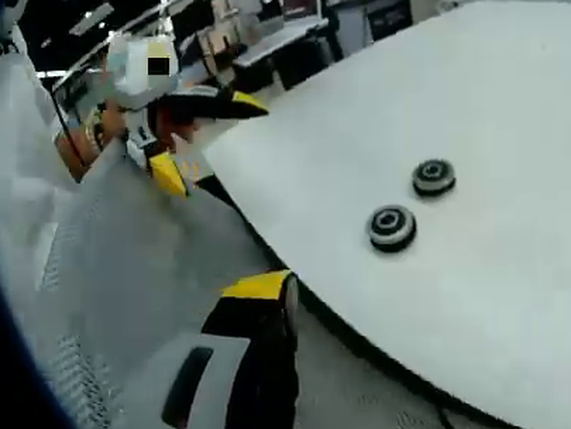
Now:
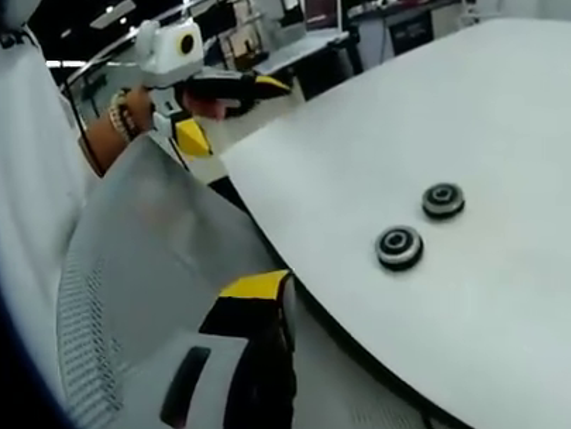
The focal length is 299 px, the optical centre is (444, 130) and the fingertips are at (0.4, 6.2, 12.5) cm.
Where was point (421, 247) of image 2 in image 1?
[414, 226]
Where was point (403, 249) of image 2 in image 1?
[396, 228]
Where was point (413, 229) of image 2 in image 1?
[405, 208]
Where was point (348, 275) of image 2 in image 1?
[340, 260]
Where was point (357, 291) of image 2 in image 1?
[349, 275]
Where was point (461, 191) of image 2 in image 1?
[452, 167]
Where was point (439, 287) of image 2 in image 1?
[433, 267]
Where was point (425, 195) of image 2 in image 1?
[414, 172]
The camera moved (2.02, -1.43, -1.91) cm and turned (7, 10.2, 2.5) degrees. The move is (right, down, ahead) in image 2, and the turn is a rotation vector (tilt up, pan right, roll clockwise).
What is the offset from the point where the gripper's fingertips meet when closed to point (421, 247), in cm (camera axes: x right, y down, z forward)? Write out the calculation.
Same point in image 1: (414, 226)
Lens distortion: too large to triangulate
Estimated depth ~ 25.1 cm
Right of the camera ~ -2.1 cm
Down from the camera ~ 10.3 cm
Offset = (right, down, depth) - fingertips = (-2.1, 10.3, 25.1) - (0.4, 6.2, 12.5) = (-2.5, 4.1, 12.6) cm
Between the fingers? no
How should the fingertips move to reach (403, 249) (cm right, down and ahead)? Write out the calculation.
Same point in image 1: (396, 228)
Lens distortion: too large to triangulate
Estimated depth ~ 24.2 cm
Right of the camera ~ -3.5 cm
Down from the camera ~ 10.2 cm
Offset = (right, down, depth) - fingertips = (-3.5, 10.2, 24.2) - (0.4, 6.2, 12.5) = (-3.9, 4.0, 11.7) cm
Between the fingers? no
